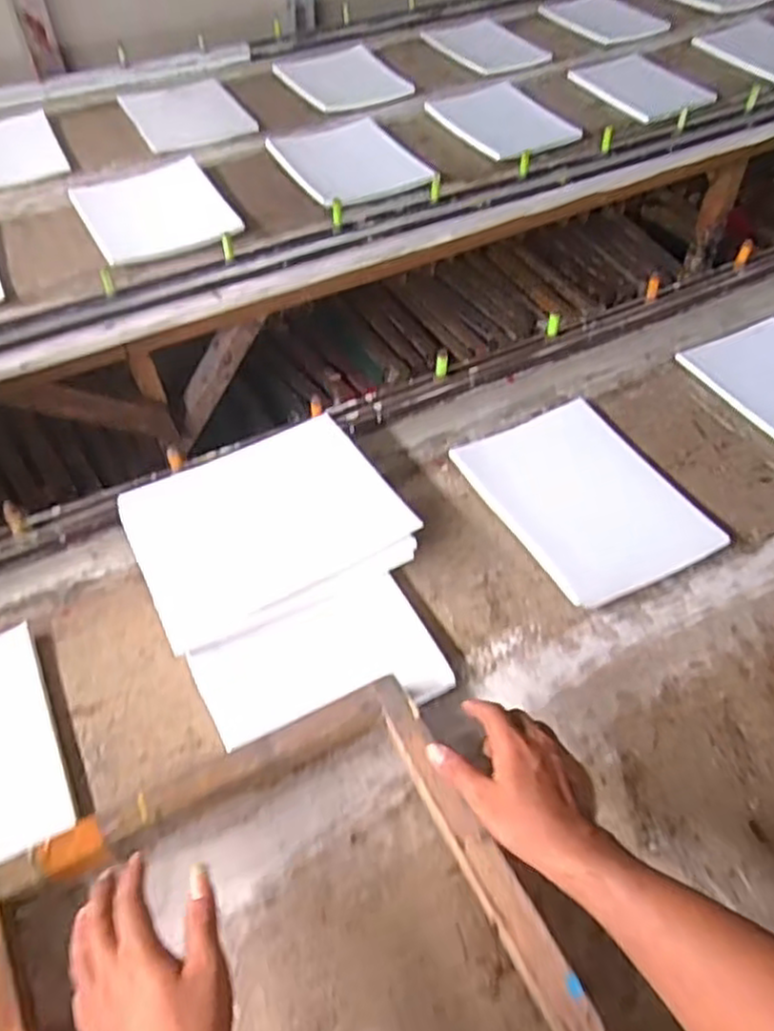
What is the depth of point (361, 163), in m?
1.371
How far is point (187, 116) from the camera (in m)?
1.461
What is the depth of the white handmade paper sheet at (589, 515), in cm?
90.1
